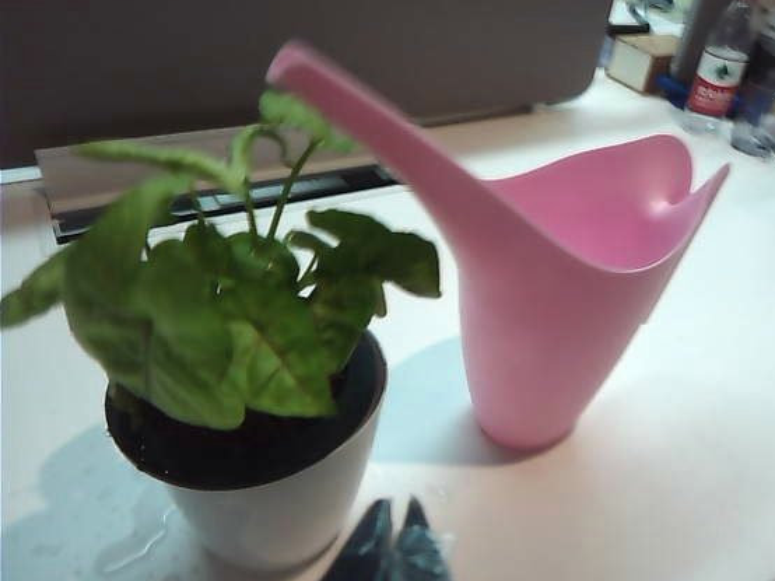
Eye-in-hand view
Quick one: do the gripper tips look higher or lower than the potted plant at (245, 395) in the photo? lower
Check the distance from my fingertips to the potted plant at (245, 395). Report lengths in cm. 15.4
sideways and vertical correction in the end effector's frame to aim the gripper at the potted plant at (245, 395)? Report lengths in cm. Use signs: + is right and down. -7.0, 7.3
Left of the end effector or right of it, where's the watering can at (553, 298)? right
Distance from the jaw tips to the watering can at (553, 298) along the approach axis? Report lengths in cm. 21.4
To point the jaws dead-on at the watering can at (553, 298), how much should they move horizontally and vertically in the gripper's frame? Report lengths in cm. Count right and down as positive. 5.5, 9.2
